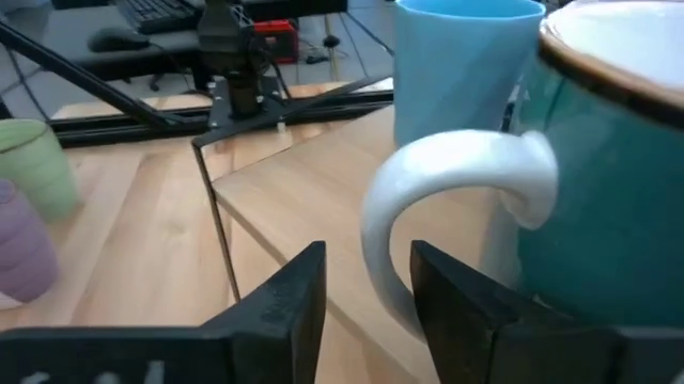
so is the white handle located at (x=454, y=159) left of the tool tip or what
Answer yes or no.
No.
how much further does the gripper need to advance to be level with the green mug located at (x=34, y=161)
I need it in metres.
0.262 metres.
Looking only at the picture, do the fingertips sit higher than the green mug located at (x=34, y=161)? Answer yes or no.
No.
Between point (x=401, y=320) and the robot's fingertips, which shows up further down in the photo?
Point (x=401, y=320).
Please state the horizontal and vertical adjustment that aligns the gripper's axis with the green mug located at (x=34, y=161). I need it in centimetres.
33.9 centimetres left; 4.1 centimetres down.
